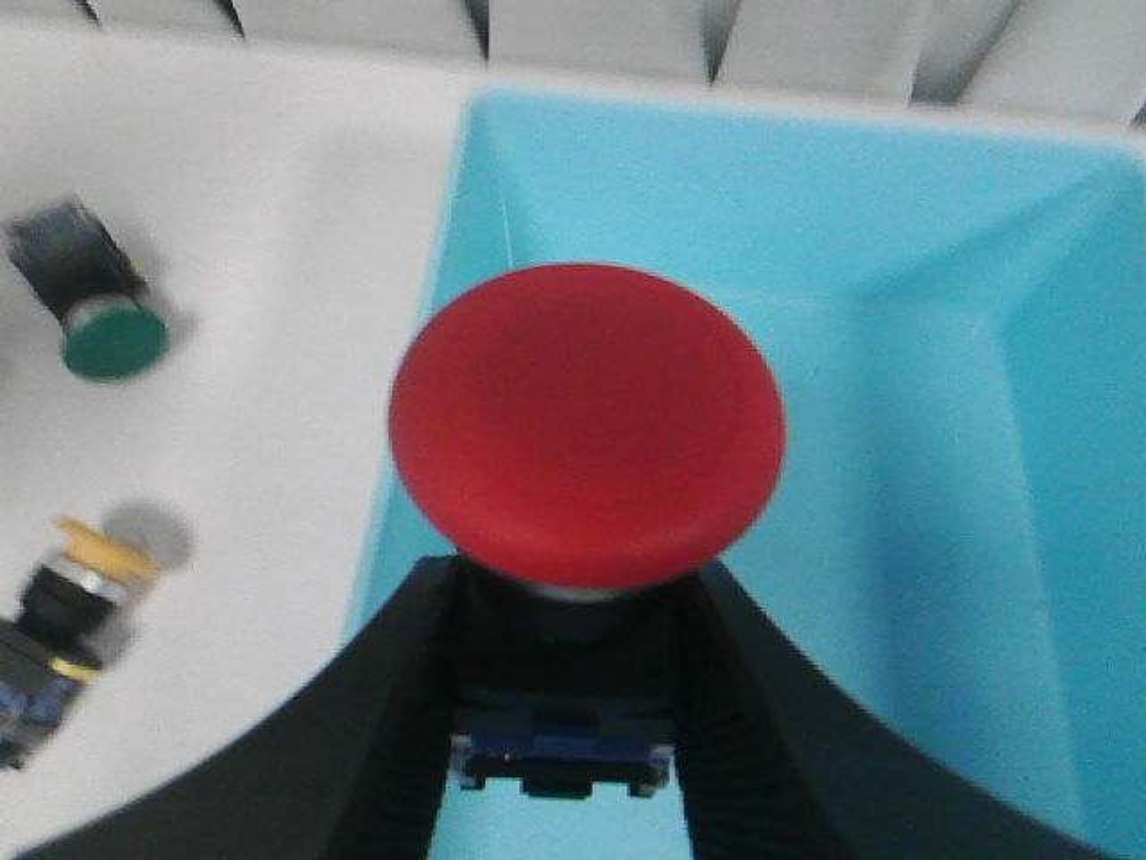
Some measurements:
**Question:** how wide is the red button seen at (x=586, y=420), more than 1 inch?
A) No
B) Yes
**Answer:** B

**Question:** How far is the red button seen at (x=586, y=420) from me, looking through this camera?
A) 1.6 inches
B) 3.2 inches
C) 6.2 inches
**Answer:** B

